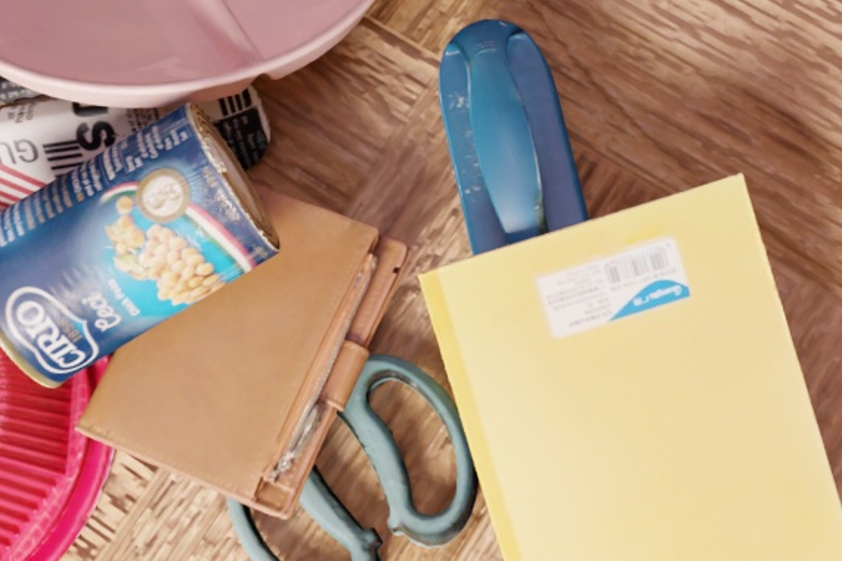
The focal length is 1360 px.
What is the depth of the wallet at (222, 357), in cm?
59.5
